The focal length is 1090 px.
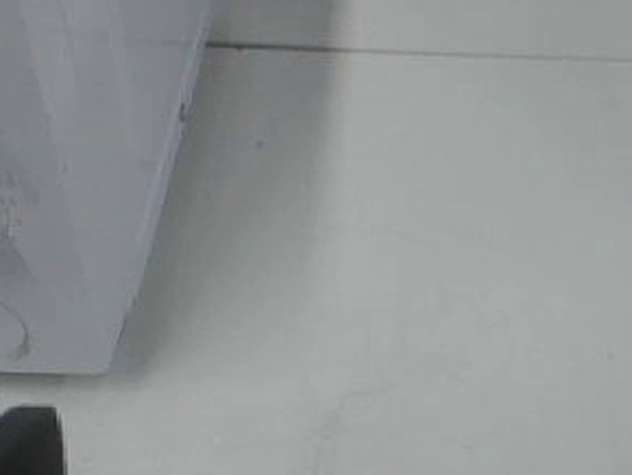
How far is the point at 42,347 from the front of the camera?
43.7cm

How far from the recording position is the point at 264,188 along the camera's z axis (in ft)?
1.794

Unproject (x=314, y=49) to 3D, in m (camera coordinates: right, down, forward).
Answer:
(-0.001, -0.109, 0.628)

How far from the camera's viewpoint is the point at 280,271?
509 millimetres

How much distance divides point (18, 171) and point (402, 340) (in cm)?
18.7

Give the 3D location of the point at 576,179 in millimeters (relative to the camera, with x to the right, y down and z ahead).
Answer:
(133, -29, 547)

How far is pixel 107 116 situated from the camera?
0.415 m

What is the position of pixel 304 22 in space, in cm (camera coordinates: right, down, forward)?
(-0.7, -12.8, 64.5)

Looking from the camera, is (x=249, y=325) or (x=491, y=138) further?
(x=491, y=138)

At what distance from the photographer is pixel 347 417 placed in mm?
451

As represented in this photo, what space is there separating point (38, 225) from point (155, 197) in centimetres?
11.6

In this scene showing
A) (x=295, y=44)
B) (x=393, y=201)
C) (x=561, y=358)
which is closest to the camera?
(x=561, y=358)

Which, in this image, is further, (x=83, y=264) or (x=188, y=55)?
(x=188, y=55)

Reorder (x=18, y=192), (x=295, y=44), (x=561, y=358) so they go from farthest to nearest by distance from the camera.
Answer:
(x=295, y=44), (x=561, y=358), (x=18, y=192)

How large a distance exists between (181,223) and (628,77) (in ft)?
0.873

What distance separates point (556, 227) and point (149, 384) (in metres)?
0.206

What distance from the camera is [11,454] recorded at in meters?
0.104

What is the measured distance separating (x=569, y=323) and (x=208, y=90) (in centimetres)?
24.2

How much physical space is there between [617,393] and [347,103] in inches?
8.82

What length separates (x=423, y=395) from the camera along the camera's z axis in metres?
0.458

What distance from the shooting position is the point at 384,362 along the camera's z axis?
0.470 meters

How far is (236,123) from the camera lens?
22.94 inches

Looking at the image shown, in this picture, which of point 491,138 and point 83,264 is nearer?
point 83,264
